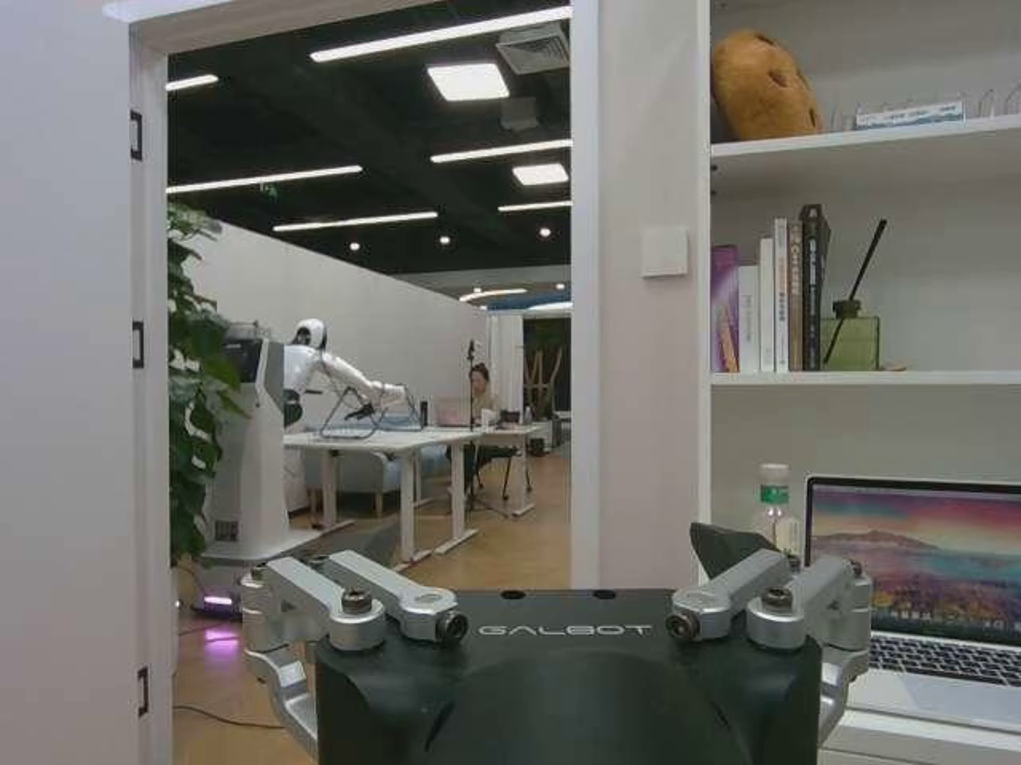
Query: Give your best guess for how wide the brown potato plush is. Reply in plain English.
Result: The estimated width of the brown potato plush is 12.8 cm.
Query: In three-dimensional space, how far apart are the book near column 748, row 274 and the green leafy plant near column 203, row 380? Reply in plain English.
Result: Straight-line distance, the book near column 748, row 274 to the green leafy plant near column 203, row 380: 196.2 cm.
